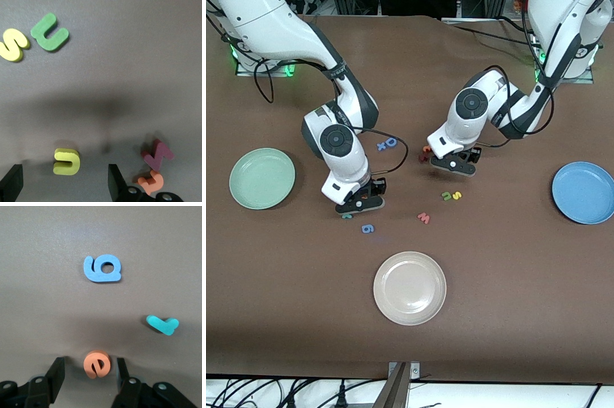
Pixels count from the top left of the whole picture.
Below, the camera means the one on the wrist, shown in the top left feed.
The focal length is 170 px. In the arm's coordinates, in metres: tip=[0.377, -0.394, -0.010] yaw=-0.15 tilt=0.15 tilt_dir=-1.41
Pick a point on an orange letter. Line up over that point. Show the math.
Orange letter: pixel (152, 182)
Where the gripper would land: (65, 169)
Offset right in the image: about 0.084 m
Offset up in the image: about -0.013 m
Image right, in the arm's axes = (cos(yaw), sin(yaw)) = (cos(-0.15), sin(-0.15)) = (0.989, -0.149)
Image up, in the arm's axes = (-sin(yaw), cos(yaw)) = (0.149, 0.989)
Move = offset right * image right + offset up * image up = 0.084 * (0.989, -0.149) + (-0.013) * (0.149, 0.989) = (0.081, -0.025) m
New position = tip + move = (0.377, -0.394) + (0.081, -0.025) = (0.458, -0.419) m
Length of the move = sqrt(0.081^2 + (-0.025)^2) = 0.085 m
Already lined up (within 0.02 m)? 0.085 >= 0.02, so no
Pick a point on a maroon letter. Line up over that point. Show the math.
Maroon letter: pixel (158, 155)
Where the gripper would land: (65, 169)
Offset right in the image: about 0.087 m
Offset up in the image: about 0.016 m
Image right, in the arm's axes = (cos(yaw), sin(yaw)) = (cos(-0.15), sin(-0.15)) = (0.989, -0.149)
Image up, in the arm's axes = (-sin(yaw), cos(yaw)) = (0.149, 0.989)
Move = offset right * image right + offset up * image up = 0.087 * (0.989, -0.149) + 0.016 * (0.149, 0.989) = (0.088, 0.003) m
New position = tip + move = (0.377, -0.394) + (0.088, 0.003) = (0.465, -0.391) m
Length of the move = sqrt(0.088^2 + 0.003^2) = 0.088 m
Already lined up (within 0.02 m)? 0.088 >= 0.02, so no
